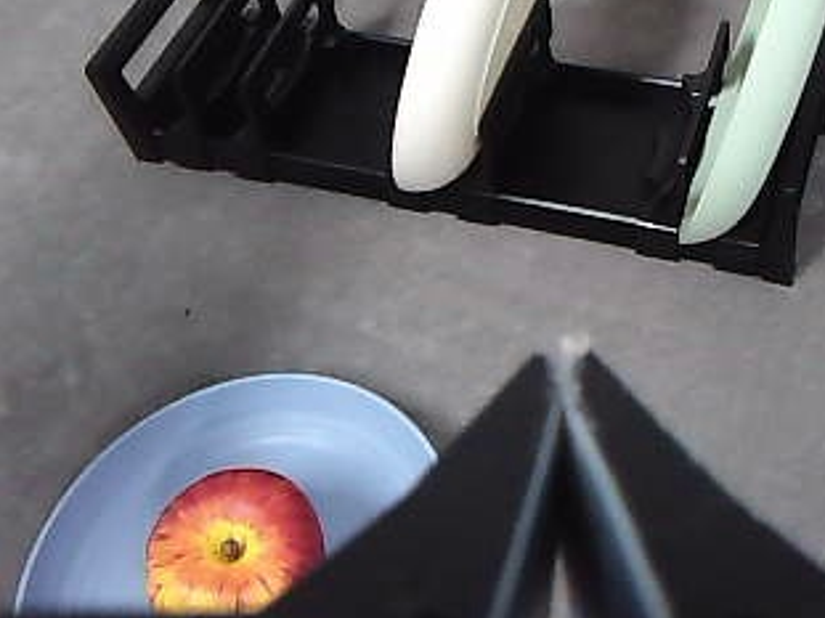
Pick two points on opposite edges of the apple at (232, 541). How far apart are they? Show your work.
Actual size ≈ 7.2 cm
Edges: (149, 541), (322, 541)
Apparent size = 322 − 149 = 173 px
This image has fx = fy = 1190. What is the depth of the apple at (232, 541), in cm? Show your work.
Depth = focal length × actual size / apparent size = 1190 × 7.2 / 173 = 49.5 cm
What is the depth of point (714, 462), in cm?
56.0
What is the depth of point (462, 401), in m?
0.597
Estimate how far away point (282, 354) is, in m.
0.625
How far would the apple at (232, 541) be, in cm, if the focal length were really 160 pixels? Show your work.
Depth = focal length × actual size / apparent size = 160 × 7.2 / 173 = 6.7 cm
